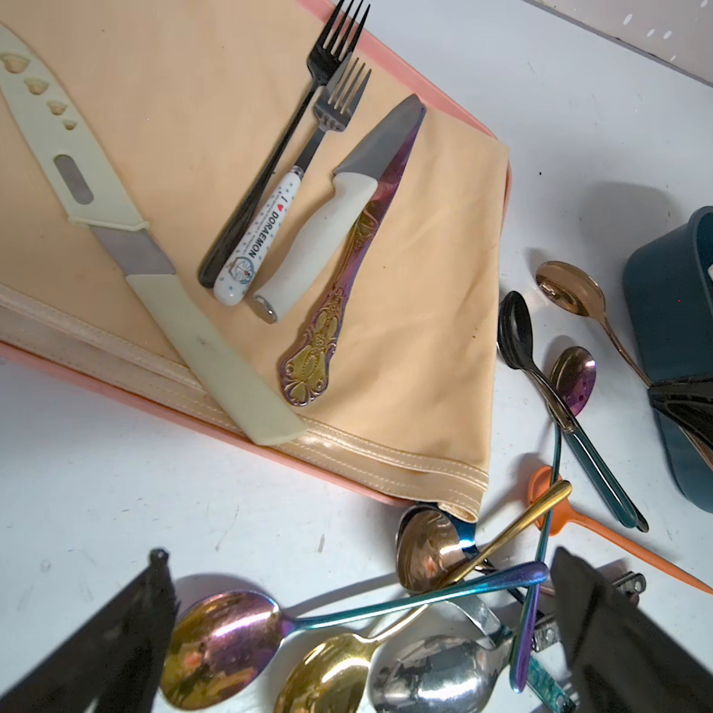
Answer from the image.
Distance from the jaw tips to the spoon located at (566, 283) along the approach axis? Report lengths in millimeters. 240 mm
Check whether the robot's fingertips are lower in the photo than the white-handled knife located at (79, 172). Yes
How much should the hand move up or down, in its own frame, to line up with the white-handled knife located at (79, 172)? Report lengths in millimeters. Up by 73 mm
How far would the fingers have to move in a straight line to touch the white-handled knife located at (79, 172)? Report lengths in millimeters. 205 mm
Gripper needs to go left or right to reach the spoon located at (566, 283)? Right
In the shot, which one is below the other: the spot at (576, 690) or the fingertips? The spot at (576, 690)
